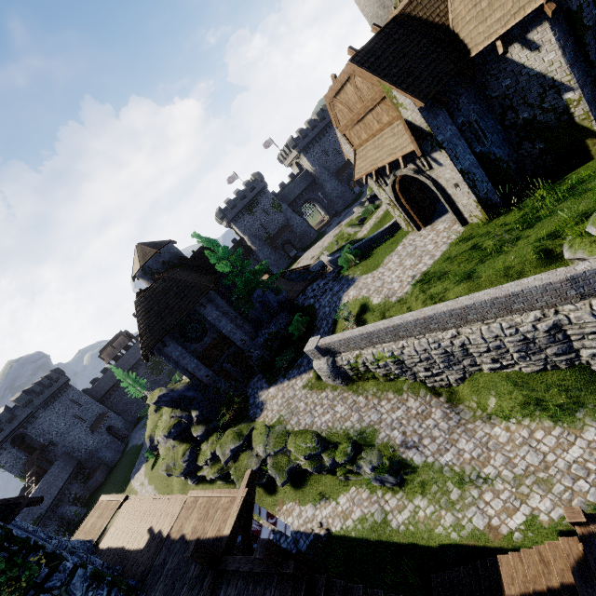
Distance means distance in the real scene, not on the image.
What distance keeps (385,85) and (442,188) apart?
5.19 metres

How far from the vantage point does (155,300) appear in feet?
73.4

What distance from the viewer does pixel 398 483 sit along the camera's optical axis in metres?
12.5

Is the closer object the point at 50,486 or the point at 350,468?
the point at 350,468

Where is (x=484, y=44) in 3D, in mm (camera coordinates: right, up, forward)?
(6701, 9108, 10695)

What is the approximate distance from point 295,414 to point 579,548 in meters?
13.3

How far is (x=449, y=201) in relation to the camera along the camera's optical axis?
46.8 ft

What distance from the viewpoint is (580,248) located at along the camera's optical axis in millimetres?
8969

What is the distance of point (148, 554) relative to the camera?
11203 mm

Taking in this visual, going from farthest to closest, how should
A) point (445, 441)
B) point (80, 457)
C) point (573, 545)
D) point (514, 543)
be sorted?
1. point (80, 457)
2. point (445, 441)
3. point (514, 543)
4. point (573, 545)

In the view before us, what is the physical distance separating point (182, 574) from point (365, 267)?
1709 centimetres

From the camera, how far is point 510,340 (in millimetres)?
10523

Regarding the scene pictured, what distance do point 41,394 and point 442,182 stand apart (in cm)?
5985

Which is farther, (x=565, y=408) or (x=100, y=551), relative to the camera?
(x=100, y=551)

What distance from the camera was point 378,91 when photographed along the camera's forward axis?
12461mm

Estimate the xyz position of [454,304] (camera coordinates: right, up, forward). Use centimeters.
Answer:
(598, -27, 1135)

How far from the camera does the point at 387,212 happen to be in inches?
1213

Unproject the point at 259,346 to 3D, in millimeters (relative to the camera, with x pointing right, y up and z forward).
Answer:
(-3062, -3873, 23609)

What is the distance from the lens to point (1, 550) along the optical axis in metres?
8.11

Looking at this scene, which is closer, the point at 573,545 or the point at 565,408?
the point at 573,545

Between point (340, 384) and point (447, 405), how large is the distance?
5.80 m

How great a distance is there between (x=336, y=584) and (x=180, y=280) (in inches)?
800

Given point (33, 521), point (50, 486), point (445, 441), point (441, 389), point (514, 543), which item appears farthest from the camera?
point (50, 486)
